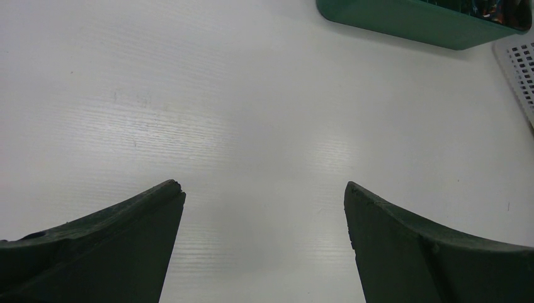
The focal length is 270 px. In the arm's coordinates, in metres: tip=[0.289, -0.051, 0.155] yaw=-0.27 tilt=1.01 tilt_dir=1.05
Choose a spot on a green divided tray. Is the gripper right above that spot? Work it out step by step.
Green divided tray: at (429, 22)
Spot straight below the gripper: (215, 180)
Gap right in the picture ≈ 0.254 m
Gap up in the picture ≈ 0.198 m
Picture right, in the arm's axes = (cos(yaw), sin(yaw)) = (cos(-0.27), sin(-0.27)) = (0.964, -0.267)
Picture up, in the arm's axes = (-sin(yaw), cos(yaw)) = (0.267, 0.964)
Move = gap right * picture right + gap up * picture up = 0.254 * (0.964, -0.267) + 0.198 * (0.267, 0.964) = (0.298, 0.123) m
Goal = tip + move = (0.289, -0.051) + (0.298, 0.123) = (0.587, 0.072) m
Distance to move = sqrt(0.298^2 + 0.123^2) = 0.322 m
Lined up (within 0.02 m)? 0.322 >= 0.02, so no
